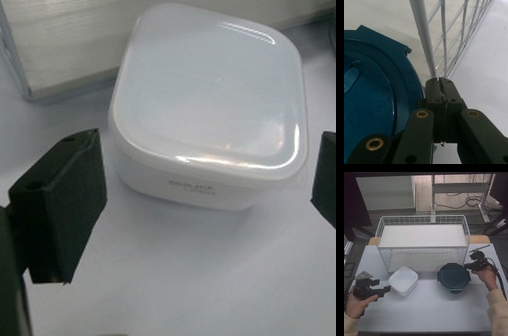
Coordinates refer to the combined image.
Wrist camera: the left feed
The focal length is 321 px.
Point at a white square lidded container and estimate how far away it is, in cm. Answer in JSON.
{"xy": [208, 108], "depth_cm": 17.8}
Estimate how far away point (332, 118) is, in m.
0.29
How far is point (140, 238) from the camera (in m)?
0.20
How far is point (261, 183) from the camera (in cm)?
16.7
